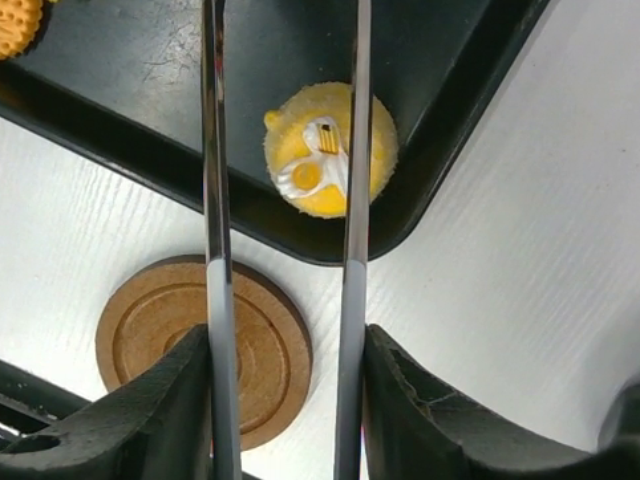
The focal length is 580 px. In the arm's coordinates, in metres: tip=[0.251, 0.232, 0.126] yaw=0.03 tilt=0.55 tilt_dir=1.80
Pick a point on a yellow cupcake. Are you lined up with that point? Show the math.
Yellow cupcake: pixel (310, 122)
Where the gripper would land: (317, 224)
Offset right in the image ≈ -0.002 m
Offset up in the image ≈ 0.045 m
Image right, in the arm's axes = (cos(yaw), sin(yaw)) = (cos(0.03), sin(0.03)) = (1.000, 0.030)
Image up, in the arm's axes = (-sin(yaw), cos(yaw)) = (-0.030, 1.000)
Move = offset right × image right + offset up × image up = -0.002 × (1.000, 0.030) + 0.045 × (-0.030, 1.000) = (-0.003, 0.045) m
New position = tip + move = (0.251, 0.232) + (-0.003, 0.045) = (0.248, 0.277) m
Distance to move = √((-0.003)² + 0.045²) = 0.045 m
Lined up (within 0.02 m)? 0.045 ≥ 0.02, so no
